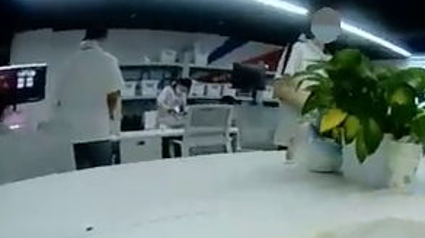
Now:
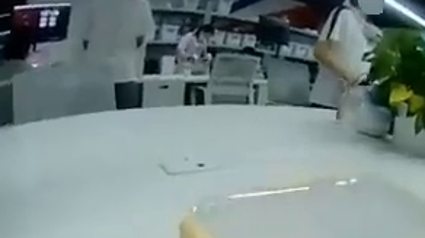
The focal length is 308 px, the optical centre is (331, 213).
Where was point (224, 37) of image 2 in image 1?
[204, 87]
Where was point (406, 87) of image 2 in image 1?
[340, 110]
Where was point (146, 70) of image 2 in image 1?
[124, 127]
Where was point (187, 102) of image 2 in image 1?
[165, 156]
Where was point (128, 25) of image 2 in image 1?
[98, 83]
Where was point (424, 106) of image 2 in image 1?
[363, 129]
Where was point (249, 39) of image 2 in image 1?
[228, 88]
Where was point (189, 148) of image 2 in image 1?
[98, 210]
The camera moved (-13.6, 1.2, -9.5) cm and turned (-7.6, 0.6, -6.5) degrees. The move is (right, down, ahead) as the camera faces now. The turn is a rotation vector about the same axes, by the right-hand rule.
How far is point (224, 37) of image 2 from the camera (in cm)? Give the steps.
Match in image 1: (204, 87)
Lens distortion: too large to triangulate
Depth ≈ 457.2 cm
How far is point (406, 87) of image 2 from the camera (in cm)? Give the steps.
Match in image 1: (340, 110)
Lens distortion: too large to triangulate
Depth ≈ 66.9 cm
